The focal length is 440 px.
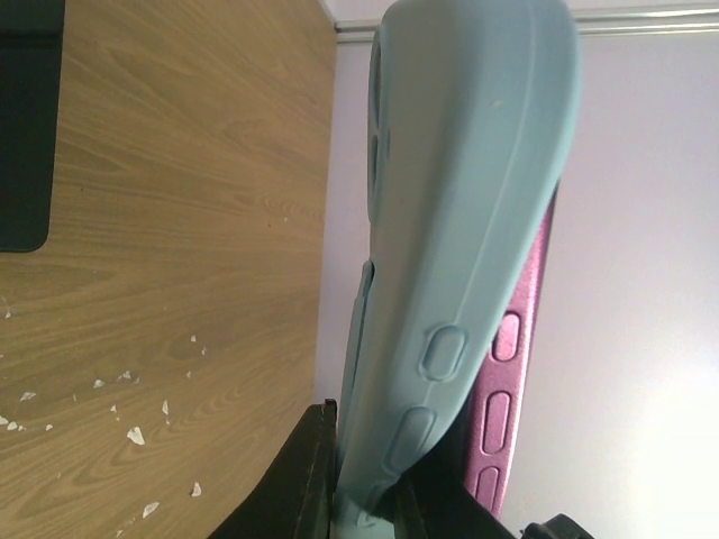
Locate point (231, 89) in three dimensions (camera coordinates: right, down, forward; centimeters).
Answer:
(-11.9, -17.5, 41.4)

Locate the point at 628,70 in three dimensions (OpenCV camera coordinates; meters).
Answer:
(0.406, -0.306, 0.653)

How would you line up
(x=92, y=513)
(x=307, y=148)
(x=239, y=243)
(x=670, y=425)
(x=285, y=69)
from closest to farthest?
(x=92, y=513)
(x=239, y=243)
(x=285, y=69)
(x=307, y=148)
(x=670, y=425)

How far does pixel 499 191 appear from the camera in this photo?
4.2cm

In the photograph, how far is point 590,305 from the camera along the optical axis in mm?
684

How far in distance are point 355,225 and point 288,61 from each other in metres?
0.294

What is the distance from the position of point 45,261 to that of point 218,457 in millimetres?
285

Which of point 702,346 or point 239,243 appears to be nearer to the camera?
point 239,243

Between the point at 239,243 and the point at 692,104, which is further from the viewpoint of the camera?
the point at 692,104

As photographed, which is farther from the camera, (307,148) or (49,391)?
(307,148)

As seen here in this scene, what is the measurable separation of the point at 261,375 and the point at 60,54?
0.386 metres

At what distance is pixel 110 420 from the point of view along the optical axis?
0.988 ft

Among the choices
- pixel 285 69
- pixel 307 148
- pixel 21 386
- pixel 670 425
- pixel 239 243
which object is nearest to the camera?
pixel 21 386

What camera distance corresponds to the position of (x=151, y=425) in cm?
34.3

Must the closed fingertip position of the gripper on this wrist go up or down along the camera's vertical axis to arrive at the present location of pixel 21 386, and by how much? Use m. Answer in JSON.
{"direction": "down", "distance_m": 0.027}

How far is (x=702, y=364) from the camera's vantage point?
649 millimetres

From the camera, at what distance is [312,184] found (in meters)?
0.650

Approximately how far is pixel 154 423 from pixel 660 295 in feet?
2.285

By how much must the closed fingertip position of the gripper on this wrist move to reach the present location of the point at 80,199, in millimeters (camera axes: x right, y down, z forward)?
(-167, -79, 167)

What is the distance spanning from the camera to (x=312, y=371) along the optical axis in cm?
72.6

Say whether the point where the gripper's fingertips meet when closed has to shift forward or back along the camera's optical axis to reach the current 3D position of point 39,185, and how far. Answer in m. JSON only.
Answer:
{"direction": "forward", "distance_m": 0.134}

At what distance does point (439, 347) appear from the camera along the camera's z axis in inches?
1.95

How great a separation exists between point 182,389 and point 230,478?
159mm

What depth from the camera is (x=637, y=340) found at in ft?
2.197

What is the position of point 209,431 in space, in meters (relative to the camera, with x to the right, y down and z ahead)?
(-0.145, 0.154, 0.428)

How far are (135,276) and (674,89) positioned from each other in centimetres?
75.4

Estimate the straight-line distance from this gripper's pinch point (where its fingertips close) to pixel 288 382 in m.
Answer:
0.548
